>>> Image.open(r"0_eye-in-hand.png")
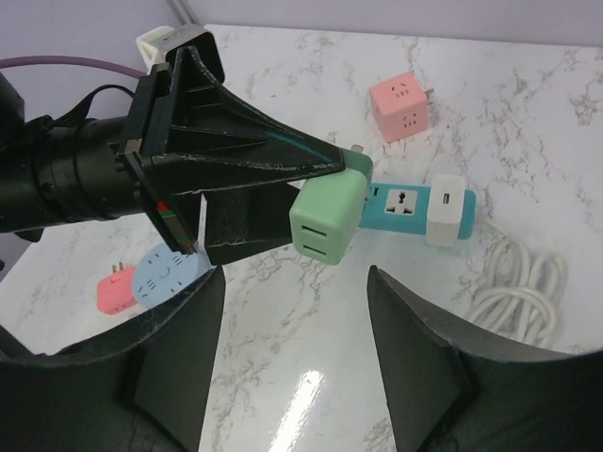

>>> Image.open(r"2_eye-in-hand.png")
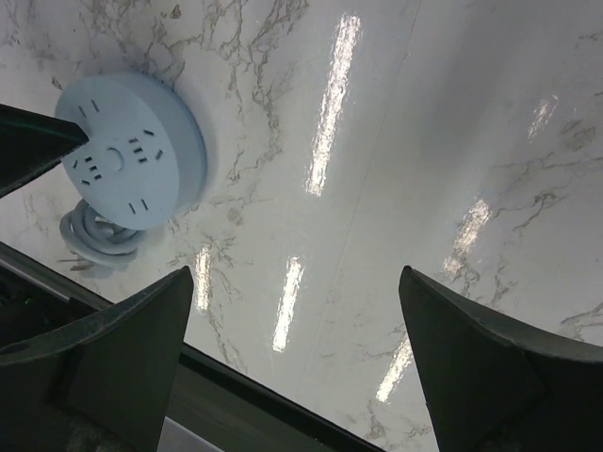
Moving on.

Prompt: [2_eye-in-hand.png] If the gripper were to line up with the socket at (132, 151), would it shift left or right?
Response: To grasp the socket at (132, 151), the jaws have to slide left.

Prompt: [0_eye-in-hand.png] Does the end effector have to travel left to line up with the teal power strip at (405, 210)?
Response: No

